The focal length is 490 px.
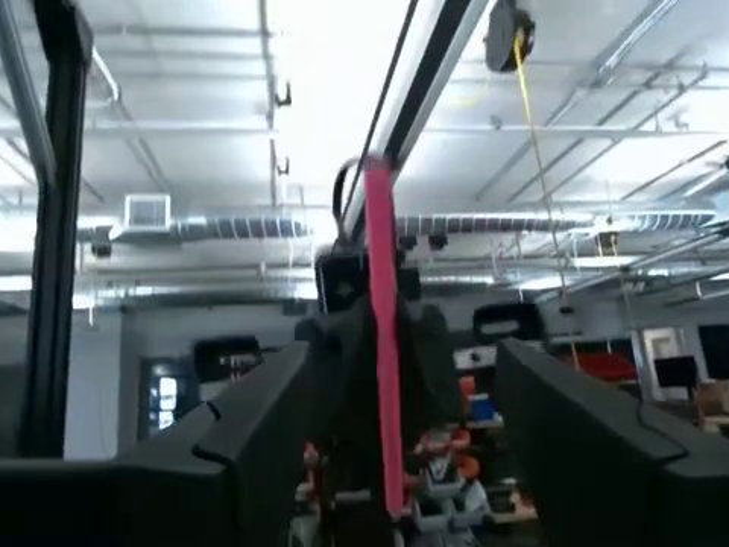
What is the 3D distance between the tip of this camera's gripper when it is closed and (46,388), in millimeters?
572

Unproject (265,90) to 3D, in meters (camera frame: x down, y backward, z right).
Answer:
(-1.060, -2.837, -0.577)

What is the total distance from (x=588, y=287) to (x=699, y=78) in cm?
259.3

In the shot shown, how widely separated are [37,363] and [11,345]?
535.7 cm

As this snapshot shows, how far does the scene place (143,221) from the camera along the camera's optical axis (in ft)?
11.956

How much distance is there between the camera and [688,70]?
9.884 feet

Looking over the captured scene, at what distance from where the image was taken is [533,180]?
13.801ft

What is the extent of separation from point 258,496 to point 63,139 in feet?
2.226

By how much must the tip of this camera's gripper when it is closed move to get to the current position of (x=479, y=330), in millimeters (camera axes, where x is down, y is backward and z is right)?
(11, -154, 53)

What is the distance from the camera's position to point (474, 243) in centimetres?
494.1

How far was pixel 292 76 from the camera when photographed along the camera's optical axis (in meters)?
2.731

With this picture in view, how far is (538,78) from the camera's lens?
300.5 cm

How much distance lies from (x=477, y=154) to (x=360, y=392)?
3784mm

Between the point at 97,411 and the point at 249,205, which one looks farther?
the point at 97,411

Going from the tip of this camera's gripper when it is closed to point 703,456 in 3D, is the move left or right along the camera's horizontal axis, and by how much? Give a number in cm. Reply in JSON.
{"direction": "right", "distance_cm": 3.2}

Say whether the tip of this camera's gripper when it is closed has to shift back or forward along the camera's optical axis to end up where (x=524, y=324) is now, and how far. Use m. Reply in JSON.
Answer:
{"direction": "forward", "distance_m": 0.161}

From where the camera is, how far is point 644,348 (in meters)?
4.929

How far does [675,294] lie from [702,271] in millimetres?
340

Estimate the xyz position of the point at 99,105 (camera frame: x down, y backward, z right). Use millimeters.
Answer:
(-976, -2814, -1542)

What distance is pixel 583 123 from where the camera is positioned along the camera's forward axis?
351.4 centimetres

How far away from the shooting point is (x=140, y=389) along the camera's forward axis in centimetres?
473.3

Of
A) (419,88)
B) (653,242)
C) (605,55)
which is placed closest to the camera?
(419,88)

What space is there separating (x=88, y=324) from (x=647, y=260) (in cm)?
572.5

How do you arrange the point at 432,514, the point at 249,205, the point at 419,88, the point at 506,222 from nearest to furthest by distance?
the point at 419,88, the point at 432,514, the point at 249,205, the point at 506,222

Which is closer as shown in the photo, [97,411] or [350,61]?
[350,61]

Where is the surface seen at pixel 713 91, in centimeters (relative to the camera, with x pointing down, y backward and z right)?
(-118.4, -323.0, 227.3)

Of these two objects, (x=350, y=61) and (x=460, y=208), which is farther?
(x=460, y=208)
